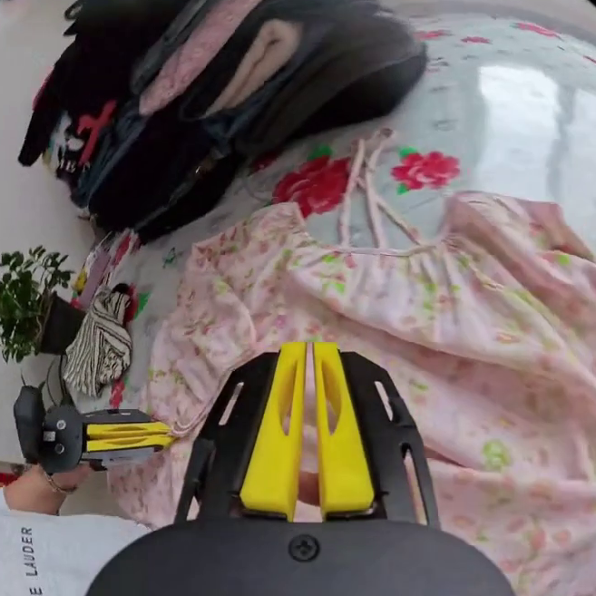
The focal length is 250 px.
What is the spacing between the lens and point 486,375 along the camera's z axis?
147 millimetres

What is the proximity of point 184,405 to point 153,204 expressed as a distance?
464 millimetres

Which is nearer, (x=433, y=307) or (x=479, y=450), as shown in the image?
(x=479, y=450)

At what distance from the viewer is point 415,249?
0.233m

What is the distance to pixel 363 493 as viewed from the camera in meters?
0.051

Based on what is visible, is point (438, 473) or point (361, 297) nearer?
point (438, 473)

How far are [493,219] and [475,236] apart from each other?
2.3 centimetres

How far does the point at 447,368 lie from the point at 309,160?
37.0 cm

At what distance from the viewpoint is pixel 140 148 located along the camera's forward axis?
39.4cm

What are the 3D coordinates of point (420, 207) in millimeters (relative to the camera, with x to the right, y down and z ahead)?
(131, -103, 255)

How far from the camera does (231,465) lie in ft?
0.191

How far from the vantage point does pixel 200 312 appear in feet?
1.072

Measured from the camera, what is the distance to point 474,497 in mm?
109

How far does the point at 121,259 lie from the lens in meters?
0.729

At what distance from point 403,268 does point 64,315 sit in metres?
0.943

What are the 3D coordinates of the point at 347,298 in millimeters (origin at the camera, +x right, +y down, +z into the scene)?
(45, 0, 230)

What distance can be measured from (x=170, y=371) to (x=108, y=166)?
1.437 feet

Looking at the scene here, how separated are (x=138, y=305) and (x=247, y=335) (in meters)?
0.384

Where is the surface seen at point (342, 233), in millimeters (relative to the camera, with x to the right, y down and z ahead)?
(51, -75, 291)

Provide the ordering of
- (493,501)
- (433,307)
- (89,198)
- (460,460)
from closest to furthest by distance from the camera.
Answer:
(493,501), (460,460), (433,307), (89,198)

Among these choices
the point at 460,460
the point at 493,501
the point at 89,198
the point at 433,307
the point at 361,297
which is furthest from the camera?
the point at 89,198

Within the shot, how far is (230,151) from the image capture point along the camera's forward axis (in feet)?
1.526

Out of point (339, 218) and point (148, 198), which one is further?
point (148, 198)
